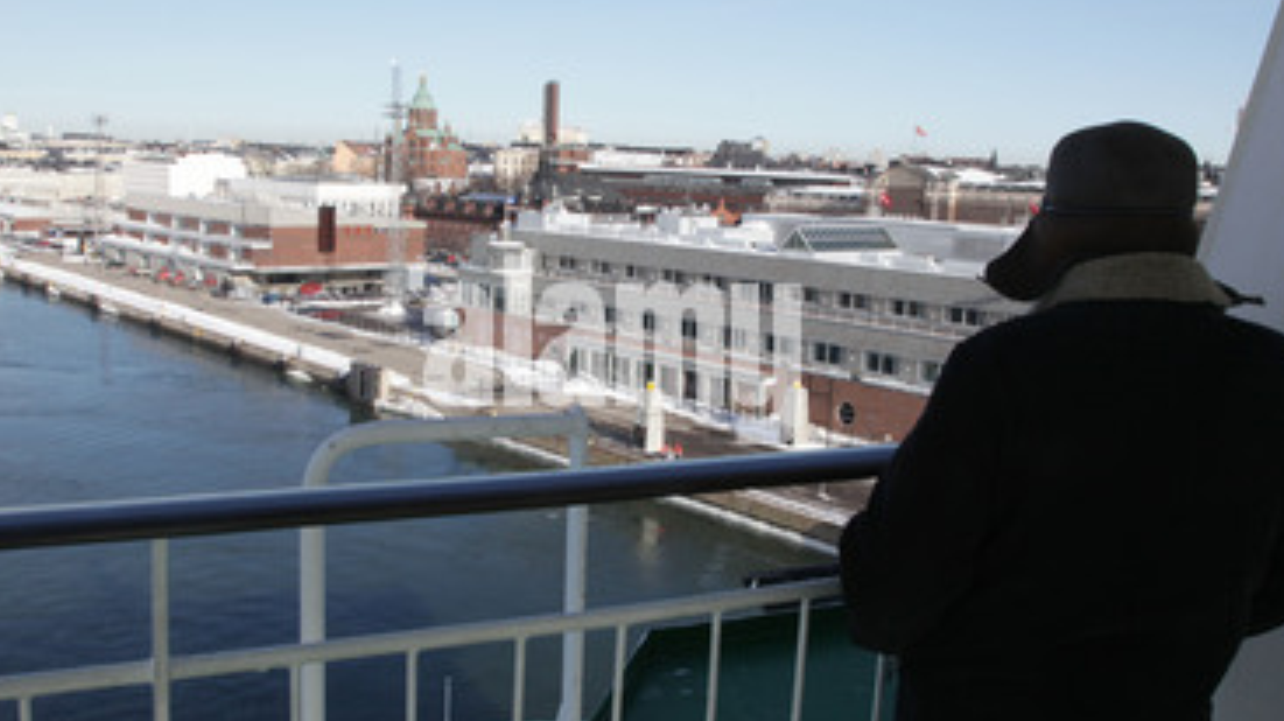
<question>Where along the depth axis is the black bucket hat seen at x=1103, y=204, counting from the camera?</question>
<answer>216.4 cm</answer>
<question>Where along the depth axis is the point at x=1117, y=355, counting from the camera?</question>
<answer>213.5 cm</answer>
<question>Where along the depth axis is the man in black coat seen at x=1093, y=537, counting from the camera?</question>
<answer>213.8 cm</answer>
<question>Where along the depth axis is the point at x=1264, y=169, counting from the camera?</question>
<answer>238.3 cm</answer>
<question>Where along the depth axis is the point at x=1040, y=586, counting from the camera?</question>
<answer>214.4 cm</answer>
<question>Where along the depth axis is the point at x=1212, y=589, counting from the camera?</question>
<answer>214.8 cm</answer>
